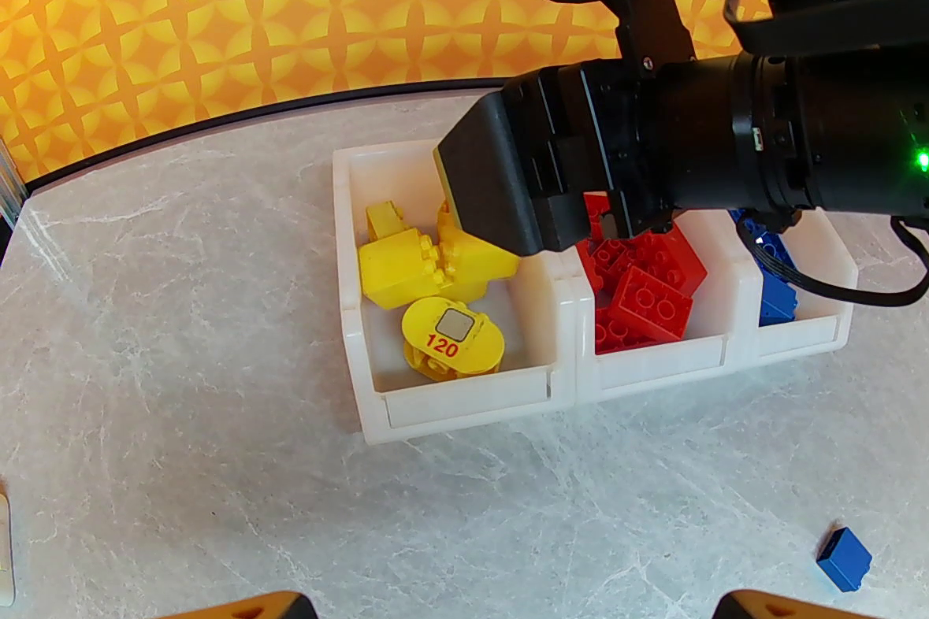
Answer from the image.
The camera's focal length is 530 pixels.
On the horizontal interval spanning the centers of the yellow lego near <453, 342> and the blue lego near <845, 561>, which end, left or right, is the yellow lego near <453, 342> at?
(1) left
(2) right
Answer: 1
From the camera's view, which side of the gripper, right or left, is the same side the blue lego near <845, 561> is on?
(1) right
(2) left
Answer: 1
